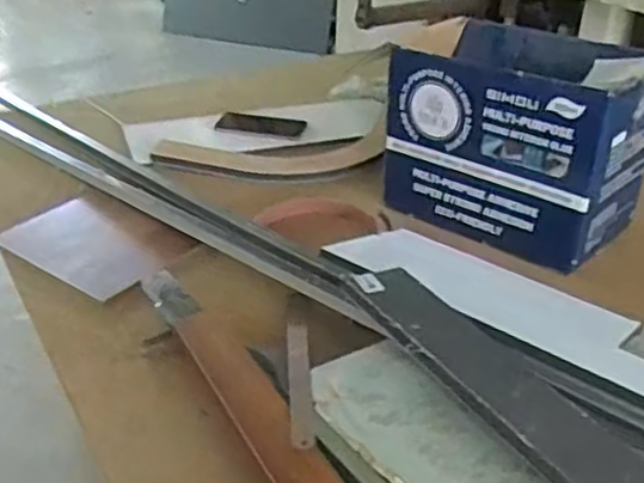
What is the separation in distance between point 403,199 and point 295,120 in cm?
39.2

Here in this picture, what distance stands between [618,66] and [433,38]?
27.2cm

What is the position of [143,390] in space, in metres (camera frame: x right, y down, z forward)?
(-0.180, 0.151, 0.751)

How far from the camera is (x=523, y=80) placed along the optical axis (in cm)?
90.2

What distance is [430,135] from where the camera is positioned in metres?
1.014

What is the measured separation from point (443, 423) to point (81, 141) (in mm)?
856

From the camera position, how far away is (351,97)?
1505 mm

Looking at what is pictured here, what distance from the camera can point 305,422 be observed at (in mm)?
649

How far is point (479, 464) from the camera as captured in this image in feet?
2.013

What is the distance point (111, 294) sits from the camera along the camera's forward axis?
872 mm

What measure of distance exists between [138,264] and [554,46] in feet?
2.249

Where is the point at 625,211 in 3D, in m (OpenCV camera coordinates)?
(0.410, -0.041, 1.019)

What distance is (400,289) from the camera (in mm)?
783

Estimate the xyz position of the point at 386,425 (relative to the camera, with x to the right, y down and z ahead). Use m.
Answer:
(0.057, 0.161, 0.655)

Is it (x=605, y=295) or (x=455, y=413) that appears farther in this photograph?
(x=605, y=295)

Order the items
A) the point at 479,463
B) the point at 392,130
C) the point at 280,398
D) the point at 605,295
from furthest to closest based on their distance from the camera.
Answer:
the point at 392,130 → the point at 605,295 → the point at 280,398 → the point at 479,463

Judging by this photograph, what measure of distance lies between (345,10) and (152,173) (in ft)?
4.637

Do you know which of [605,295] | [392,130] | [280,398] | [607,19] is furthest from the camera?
[607,19]

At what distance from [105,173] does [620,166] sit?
0.746 m

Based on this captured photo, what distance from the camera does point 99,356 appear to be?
31.36 inches

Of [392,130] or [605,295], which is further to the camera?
[392,130]

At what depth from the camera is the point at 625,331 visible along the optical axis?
2.618ft
